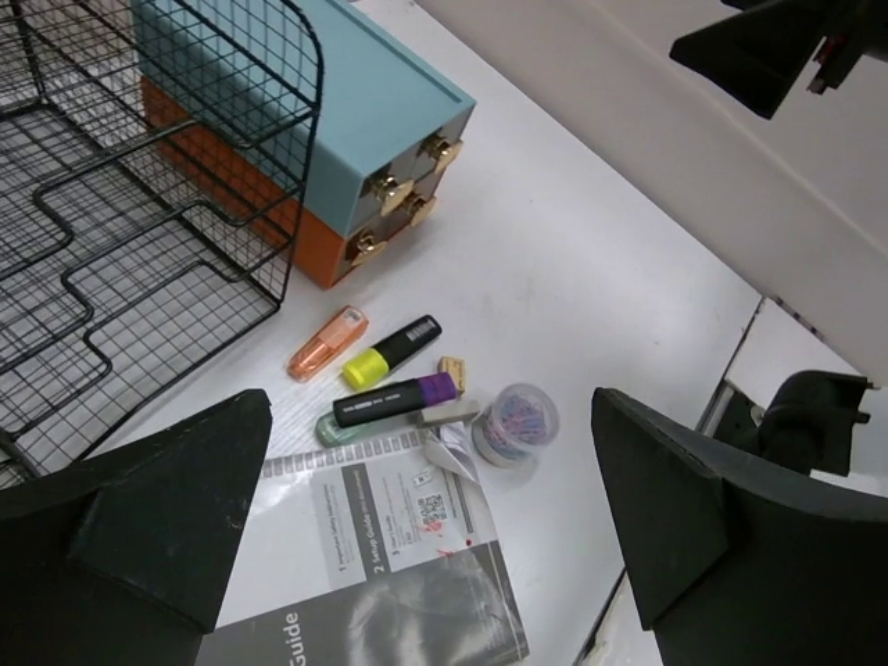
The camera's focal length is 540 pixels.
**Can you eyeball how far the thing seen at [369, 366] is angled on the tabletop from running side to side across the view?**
About 46°.

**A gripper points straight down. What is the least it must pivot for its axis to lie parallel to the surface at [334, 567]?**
About 89°.

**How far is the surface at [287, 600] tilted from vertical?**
About 90°.

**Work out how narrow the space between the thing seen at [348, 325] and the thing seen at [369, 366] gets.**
About 1.4 centimetres.

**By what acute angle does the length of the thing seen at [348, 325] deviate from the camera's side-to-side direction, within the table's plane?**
About 55°.

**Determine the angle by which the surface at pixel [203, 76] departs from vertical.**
About 3°.

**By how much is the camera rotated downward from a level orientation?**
About 53°.

